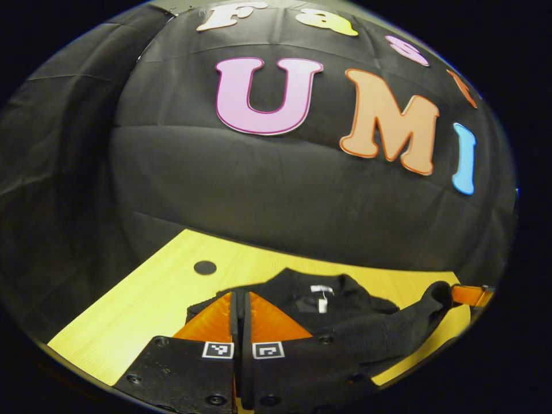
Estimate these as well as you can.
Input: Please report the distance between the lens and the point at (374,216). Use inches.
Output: 18.2
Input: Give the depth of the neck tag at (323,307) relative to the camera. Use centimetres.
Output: 31.0
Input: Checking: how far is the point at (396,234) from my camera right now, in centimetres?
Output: 47.2
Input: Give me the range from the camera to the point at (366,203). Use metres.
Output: 0.450
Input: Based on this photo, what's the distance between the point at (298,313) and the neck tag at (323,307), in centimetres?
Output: 6.2
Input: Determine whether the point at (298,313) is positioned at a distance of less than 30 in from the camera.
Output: yes
